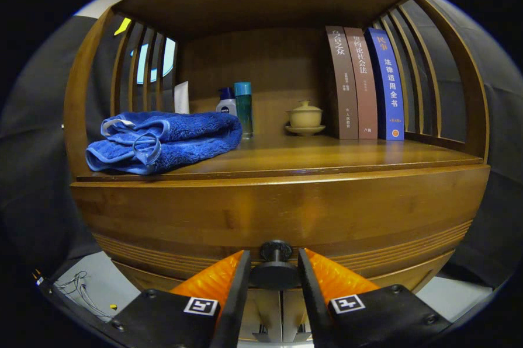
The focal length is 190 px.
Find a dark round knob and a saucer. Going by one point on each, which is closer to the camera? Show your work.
Dark round knob: at (275, 275), depth ≈ 11.0 cm
Saucer: at (305, 131), depth ≈ 38.3 cm
Comparison: 11.0 < 38.3
Closer to the camera: dark round knob
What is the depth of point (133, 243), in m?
0.140
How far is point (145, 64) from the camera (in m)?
0.273
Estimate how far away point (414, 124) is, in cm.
27.8
